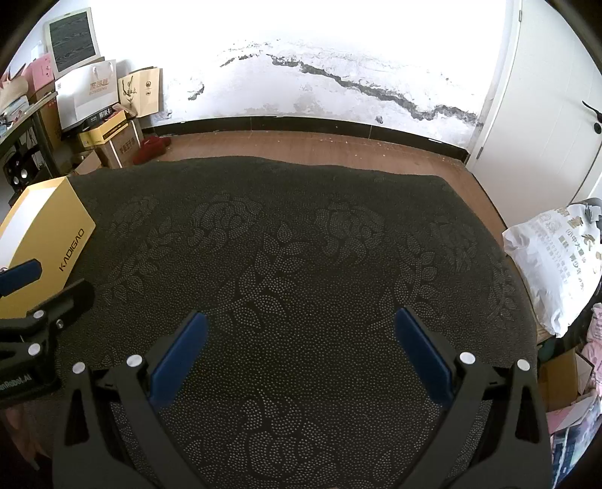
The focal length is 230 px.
Operator: Can you tell me whether the surface at column 360, row 345 or the surface at column 439, row 275 is closer to the camera? Tell me briefly.
Robot: It looks like the surface at column 360, row 345 is nearer.
Operator: Can you tell me whether the surface at column 289, row 328 or the surface at column 163, row 138 is closer to the camera? Tell me briefly.
Robot: It looks like the surface at column 289, row 328 is nearer.
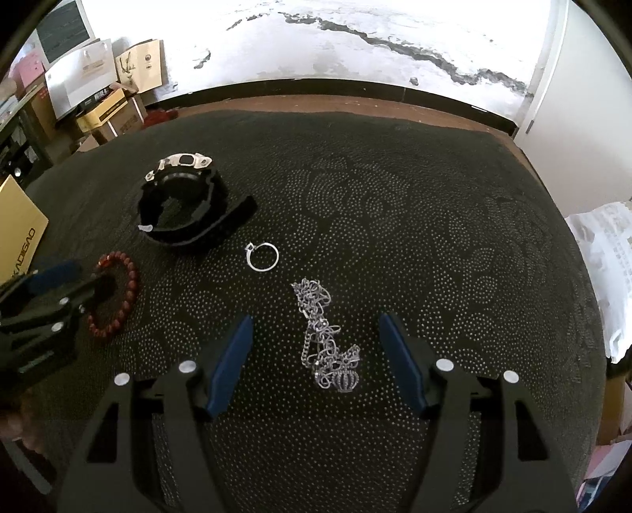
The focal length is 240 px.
Operator: Can you tell me whether the surface at column 422, row 105 or the surface at column 410, row 325 is closer to the camera? Tell me briefly.
Robot: It looks like the surface at column 410, row 325 is nearer.
Operator: Can you tell me whether the surface at column 354, row 84 or the surface at column 417, row 288 is closer to the camera? Tell me briefly.
Robot: It looks like the surface at column 417, row 288 is nearer.
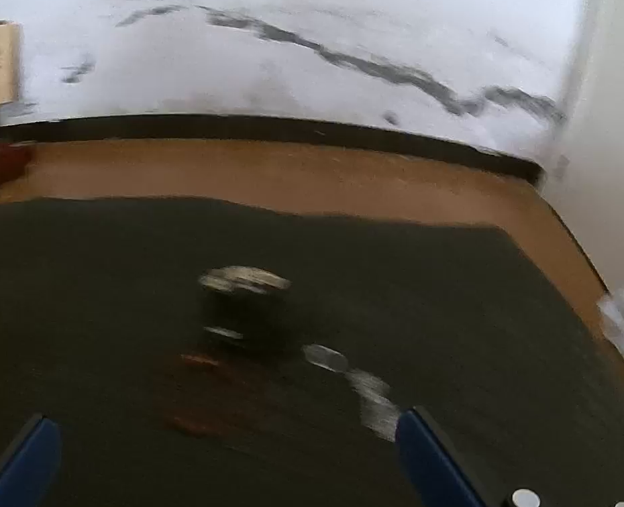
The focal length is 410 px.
Operator: Can you tell me whether the surface at column 28, row 359 or the surface at column 288, row 19 is closer to the camera? Tell me briefly.
Robot: It looks like the surface at column 28, row 359 is nearer.
Operator: Can you tell me whether the surface at column 453, row 326 or the surface at column 243, row 474 is closer to the camera? Tell me briefly.
Robot: It looks like the surface at column 243, row 474 is nearer.
